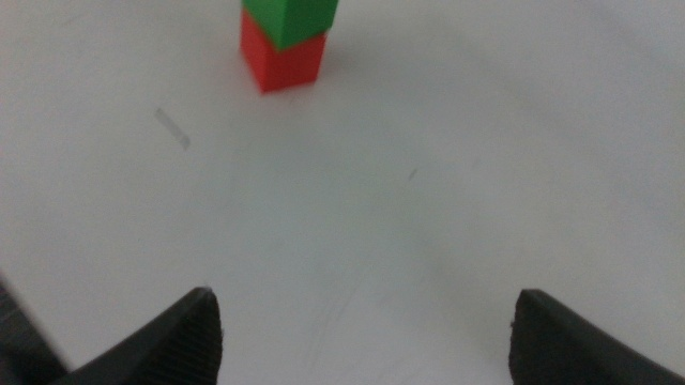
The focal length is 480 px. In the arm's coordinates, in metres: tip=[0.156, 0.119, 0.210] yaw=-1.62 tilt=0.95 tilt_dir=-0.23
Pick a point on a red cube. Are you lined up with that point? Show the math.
Red cube: pixel (285, 59)
Going straight down, the gripper lands: below the picture
Error right in the picture ≈ -0.016 m
Error up in the picture ≈ 0.250 m
Picture right, in the arm's axes = (cos(yaw), sin(yaw)) = (cos(-1.62), sin(-1.62)) = (-0.049, -0.999)
Picture up, in the arm's axes = (-sin(yaw), cos(yaw)) = (0.999, -0.049)
Move = error right × picture right + error up × picture up = -0.016 × (-0.049, -0.999) + 0.250 × (0.999, -0.049) = (0.251, 0.004) m
Goal = tip + move = (0.156, 0.119) + (0.251, 0.004) = (0.407, 0.123) m
Distance to move = √(0.251² + 0.004²) = 0.251 m
Lined up (within 0.02 m)? 0.251 ≥ 0.02, so no
